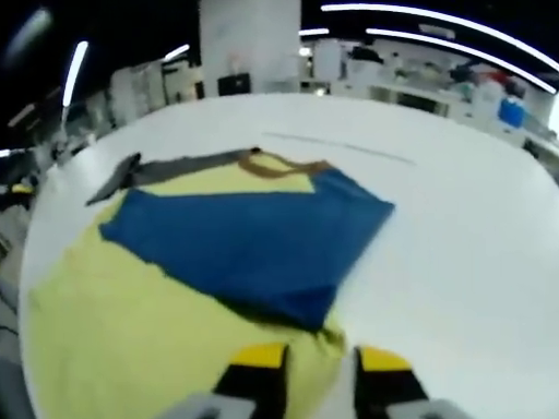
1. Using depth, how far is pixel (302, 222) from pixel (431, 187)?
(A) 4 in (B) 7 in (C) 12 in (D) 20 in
B
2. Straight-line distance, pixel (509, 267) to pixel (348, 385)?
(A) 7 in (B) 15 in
A
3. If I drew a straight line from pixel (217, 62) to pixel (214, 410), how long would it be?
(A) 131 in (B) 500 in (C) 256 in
A
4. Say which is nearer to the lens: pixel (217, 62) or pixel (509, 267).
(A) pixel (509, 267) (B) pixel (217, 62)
A
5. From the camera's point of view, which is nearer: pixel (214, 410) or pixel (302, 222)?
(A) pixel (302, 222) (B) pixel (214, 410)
B
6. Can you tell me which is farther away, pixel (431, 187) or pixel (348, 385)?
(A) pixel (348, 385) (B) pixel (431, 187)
B
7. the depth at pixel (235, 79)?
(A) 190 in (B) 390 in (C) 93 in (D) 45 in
C
